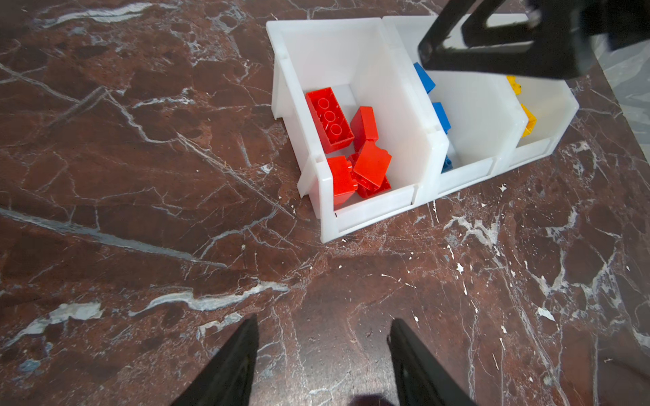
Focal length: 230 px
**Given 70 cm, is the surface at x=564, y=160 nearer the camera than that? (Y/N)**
Y

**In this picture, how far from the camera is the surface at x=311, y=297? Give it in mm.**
about 223 mm

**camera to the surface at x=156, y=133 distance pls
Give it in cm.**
about 22.5 cm

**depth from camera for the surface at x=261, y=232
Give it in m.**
about 0.226 m

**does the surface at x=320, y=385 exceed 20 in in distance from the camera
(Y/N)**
N

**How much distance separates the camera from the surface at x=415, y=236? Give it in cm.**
about 27.0 cm

